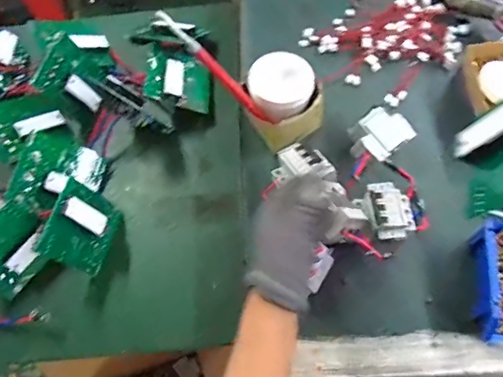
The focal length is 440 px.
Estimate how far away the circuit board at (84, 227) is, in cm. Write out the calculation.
Endpoints: (97, 192), (64, 263)
True size ≈ 12.2 cm
Size in the image = sqrt((97 - 64)^2 + (263 - 192)^2) = 78 px
Depth = focal length * true size / size in the image = 440 * 12.2 / 78 = 68.8 cm
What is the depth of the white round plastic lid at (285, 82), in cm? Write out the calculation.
Endpoints: (279, 51), (279, 121)
True size ≈ 10.6 cm
Size in the image = 121 - 51 = 70 px
Depth = focal length * true size / size in the image = 440 * 10.6 / 70 = 66.6 cm
